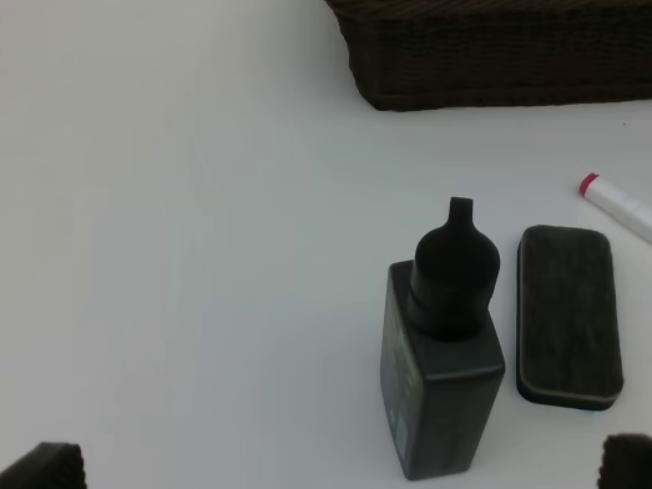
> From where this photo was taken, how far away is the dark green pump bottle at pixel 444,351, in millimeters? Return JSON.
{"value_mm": 300}
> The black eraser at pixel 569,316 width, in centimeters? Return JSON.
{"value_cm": 5.2}
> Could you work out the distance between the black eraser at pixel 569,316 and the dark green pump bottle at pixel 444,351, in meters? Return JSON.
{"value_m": 0.137}
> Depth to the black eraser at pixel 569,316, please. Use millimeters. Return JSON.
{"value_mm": 408}
